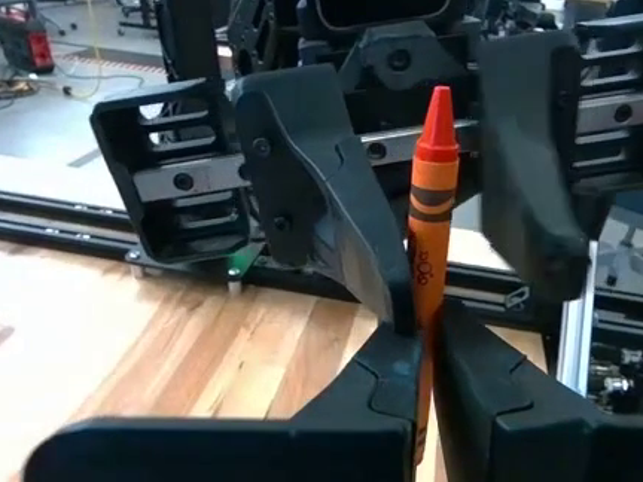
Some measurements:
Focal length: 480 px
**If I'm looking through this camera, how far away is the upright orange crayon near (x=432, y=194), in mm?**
86 mm

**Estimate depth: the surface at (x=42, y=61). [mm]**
4207 mm

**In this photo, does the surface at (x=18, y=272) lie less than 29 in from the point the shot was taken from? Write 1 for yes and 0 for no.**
1

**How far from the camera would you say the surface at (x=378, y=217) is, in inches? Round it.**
4 in

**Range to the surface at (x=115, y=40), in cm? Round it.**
506 cm

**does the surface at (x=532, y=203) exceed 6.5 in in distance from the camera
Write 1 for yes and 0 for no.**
0

